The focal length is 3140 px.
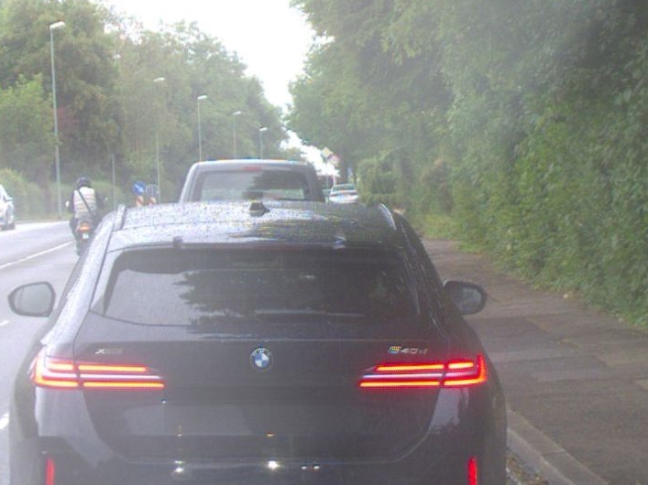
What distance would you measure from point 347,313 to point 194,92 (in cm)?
92

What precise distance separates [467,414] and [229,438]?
2.71 ft

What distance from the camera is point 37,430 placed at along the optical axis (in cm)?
1072

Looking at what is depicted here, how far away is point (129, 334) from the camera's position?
10.8 meters

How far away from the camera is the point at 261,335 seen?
10814 millimetres

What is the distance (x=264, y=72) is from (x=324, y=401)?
3.74 feet

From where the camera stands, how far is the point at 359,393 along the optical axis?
1073 cm

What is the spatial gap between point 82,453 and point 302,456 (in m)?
0.75

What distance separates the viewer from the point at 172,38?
10795 mm

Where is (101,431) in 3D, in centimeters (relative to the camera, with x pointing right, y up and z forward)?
(-76, -64, 1062)

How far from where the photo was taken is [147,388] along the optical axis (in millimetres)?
10709

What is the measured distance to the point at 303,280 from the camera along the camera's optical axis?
10.7 meters

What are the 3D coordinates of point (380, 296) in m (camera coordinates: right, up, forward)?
(0.19, -0.19, 10.79)

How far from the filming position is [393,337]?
35.5 ft

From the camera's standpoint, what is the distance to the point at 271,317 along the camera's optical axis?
1075cm

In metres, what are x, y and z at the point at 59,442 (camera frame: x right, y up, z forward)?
(-0.90, -0.68, 10.67)

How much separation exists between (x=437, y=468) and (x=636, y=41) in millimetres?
18566

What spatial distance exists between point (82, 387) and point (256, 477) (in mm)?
671
